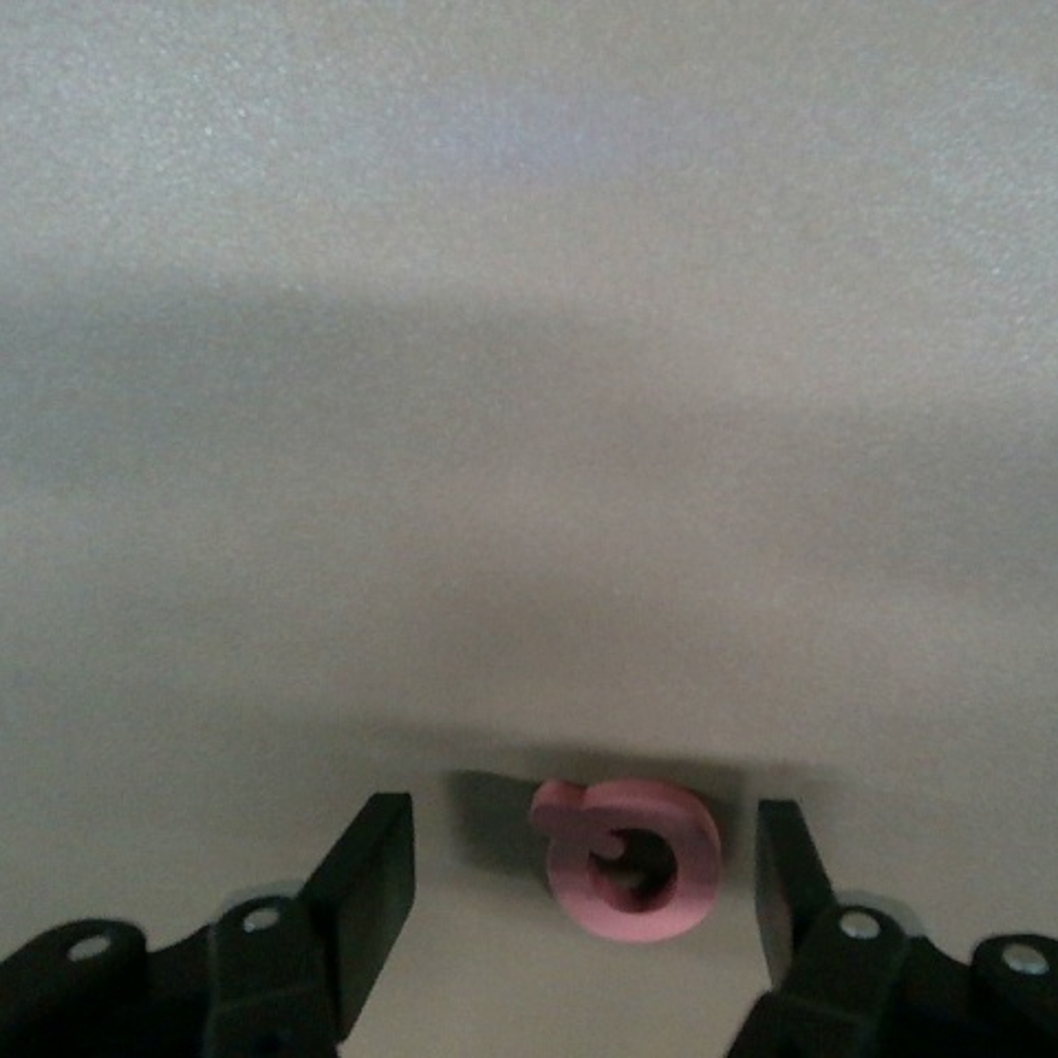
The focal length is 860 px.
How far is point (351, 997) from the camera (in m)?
0.12
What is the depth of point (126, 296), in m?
0.14
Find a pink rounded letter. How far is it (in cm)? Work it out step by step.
Pixel: (583, 821)
Opposite edges: (547, 861), (719, 861)
Apparent span = 719 - 547 = 172 px
Physical span ≈ 3.2 cm
Depth = focal length * physical span / apparent span = 860 * 3.2 / 172 = 16.0 cm
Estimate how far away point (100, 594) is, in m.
0.16
